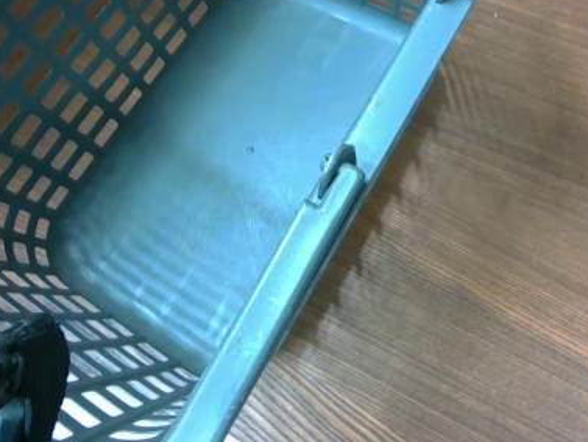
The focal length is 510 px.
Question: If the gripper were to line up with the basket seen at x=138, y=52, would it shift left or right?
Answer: left

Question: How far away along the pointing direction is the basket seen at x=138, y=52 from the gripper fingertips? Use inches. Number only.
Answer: 14.7

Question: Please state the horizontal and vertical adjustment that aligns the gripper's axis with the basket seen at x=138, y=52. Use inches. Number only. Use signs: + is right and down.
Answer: (-6.8, 1.5)

